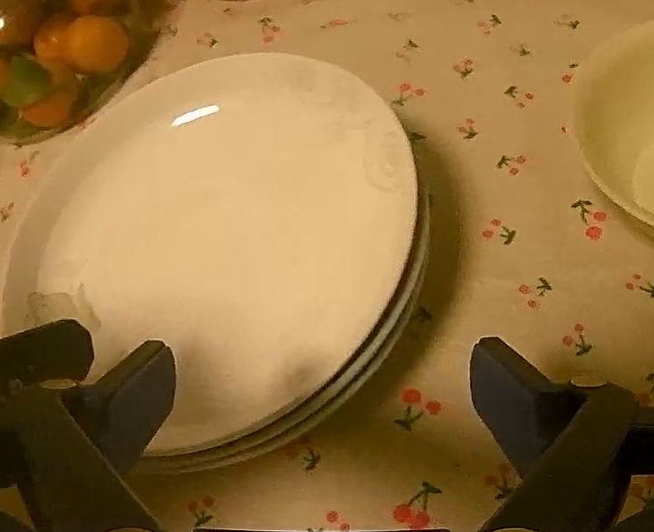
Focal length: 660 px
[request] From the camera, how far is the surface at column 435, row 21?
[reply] 33.1 centimeters
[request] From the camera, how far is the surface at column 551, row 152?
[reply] 26.4 centimeters
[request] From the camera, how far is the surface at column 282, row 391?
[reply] 21.6 centimeters
